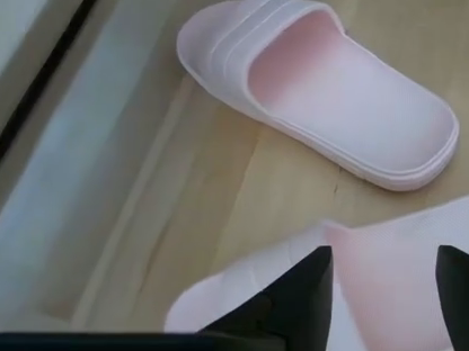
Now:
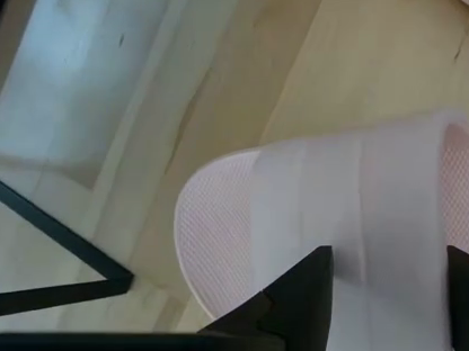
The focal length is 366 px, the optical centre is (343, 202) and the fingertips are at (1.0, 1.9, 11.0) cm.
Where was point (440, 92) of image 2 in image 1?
[328, 212]
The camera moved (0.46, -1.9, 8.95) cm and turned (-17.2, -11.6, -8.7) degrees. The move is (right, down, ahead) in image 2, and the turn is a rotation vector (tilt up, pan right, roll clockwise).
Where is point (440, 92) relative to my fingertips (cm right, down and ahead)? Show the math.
In image 1: (328, 212)
Lens distortion: small
Without the rotation = (328, 212) rotated by (17.2, 11.6, 8.7) degrees = (411, 102)
Parallax in x = 411 - 440 = -29 px
Pixels from centre = 411 - 343 = 68 px
Depth = (focal length * move right - pixels from centre * move ahead) / parallax = (366 * 0.46 - 68 * 8.95) / (-29) = (168.36 - 608.6) / (-29) = -440.24 / (-29) = 15.2 cm
Right of the camera = (x - centre x) * depth / focal length = (440 - 343) * 15.2 / 366 = 4.0 cm
Down from the camera = (y - centre y) * depth / focal length = (92 - 202) * 15.2 / 366 = -4.6 cm
From the fingertips = (right, down, depth) - fingertips = (4.0, -4.6, 15.2) - (1.0, 1.9, 11.0) = (3.0, -6.5, 4.2) cm
Is that point where the fingertips would close? no
